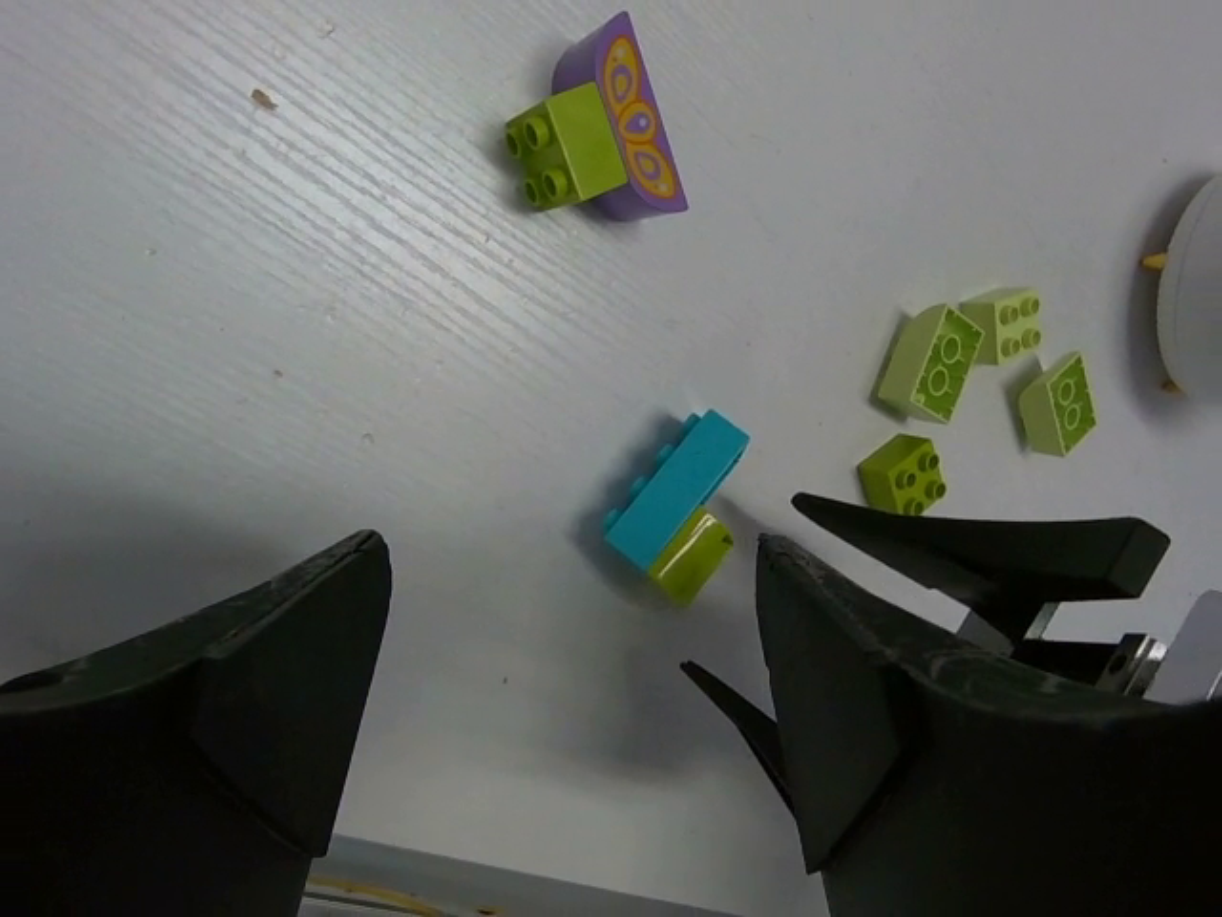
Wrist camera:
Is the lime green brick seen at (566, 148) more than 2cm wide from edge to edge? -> yes
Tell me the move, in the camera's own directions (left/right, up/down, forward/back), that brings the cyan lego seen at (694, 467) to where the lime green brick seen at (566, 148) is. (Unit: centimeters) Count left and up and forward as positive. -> 4.5, 9.8, -4.5
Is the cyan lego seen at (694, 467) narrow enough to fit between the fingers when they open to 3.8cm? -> yes
